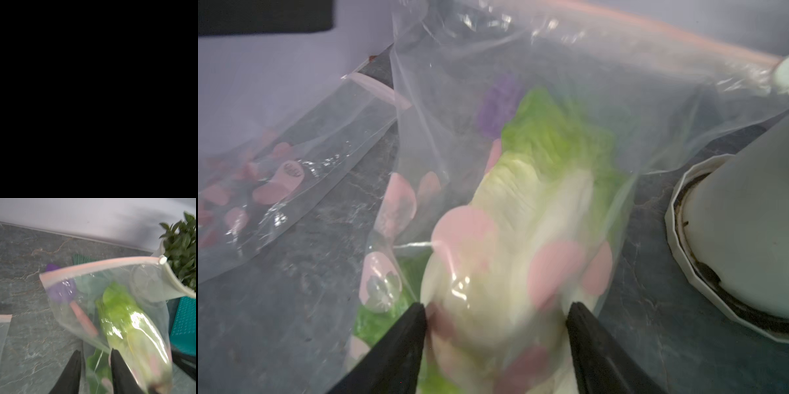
Query: relative position of the white slider at <162, 259> wrt fingertips in gripper coords
A) 14.6cm to the right, then 4.4cm up, then 17.9cm forward
B) 14.6cm to the left, then 4.4cm up, then 17.9cm forward
C) 14.6cm to the left, then 4.4cm down, then 17.9cm forward
D) 14.6cm to the right, then 4.4cm down, then 17.9cm forward
Result: A
